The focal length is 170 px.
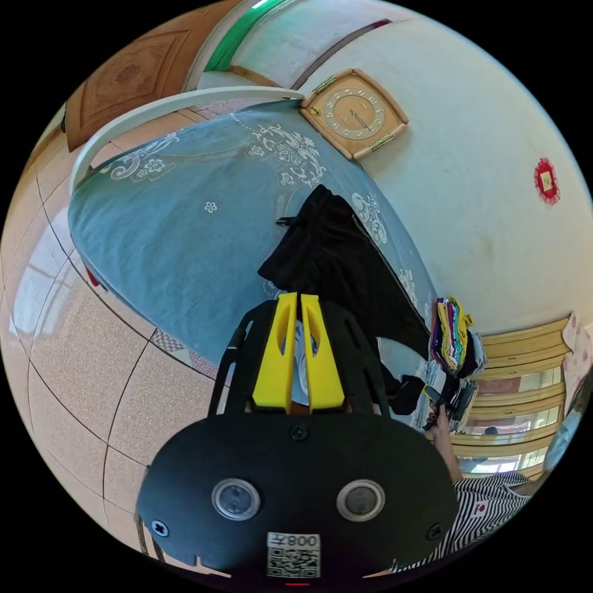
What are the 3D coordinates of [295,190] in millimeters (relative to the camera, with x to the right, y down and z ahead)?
(-9, -272, 379)

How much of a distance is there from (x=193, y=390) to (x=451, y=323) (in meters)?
1.402

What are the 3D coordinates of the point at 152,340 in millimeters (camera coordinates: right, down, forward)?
(-571, 152, 523)

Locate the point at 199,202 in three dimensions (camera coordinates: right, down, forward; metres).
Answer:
(-0.169, -0.166, 0.239)

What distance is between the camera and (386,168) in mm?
632

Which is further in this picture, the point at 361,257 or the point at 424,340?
the point at 424,340

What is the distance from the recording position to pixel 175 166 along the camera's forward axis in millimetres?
210

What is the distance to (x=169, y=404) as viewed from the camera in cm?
51.2

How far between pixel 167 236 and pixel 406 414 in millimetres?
879

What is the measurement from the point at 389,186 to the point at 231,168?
0.788m

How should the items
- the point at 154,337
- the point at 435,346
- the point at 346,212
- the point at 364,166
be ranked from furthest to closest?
1. the point at 435,346
2. the point at 364,166
3. the point at 154,337
4. the point at 346,212

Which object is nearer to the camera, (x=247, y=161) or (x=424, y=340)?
(x=247, y=161)

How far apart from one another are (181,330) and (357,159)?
0.860 metres

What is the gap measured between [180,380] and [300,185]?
0.806 metres

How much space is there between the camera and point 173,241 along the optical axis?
20.9cm

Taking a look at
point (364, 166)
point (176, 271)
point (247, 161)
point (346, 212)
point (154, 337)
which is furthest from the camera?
point (364, 166)

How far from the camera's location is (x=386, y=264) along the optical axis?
0.575 m

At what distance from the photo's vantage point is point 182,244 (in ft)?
0.712

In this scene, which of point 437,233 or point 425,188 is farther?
point 437,233

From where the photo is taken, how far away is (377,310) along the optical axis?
0.491 metres

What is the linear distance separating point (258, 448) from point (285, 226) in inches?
14.23

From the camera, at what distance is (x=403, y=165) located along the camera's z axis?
57.8 centimetres

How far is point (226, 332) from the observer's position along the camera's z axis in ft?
0.798
